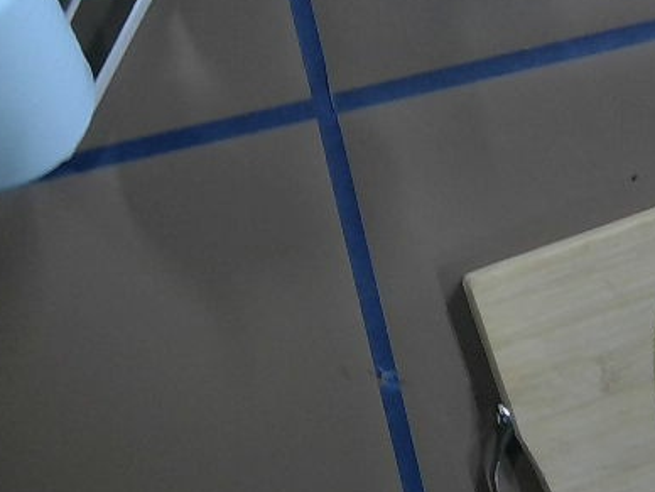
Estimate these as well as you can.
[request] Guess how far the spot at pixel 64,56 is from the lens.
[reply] about 25.9 centimeters
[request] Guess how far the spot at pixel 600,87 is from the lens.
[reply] about 36.7 centimeters
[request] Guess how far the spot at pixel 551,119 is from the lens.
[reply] about 36.9 centimeters
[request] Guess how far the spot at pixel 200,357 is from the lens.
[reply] about 38.0 centimeters
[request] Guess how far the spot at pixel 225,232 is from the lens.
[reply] about 37.5 centimeters
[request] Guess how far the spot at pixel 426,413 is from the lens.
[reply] about 38.2 centimeters
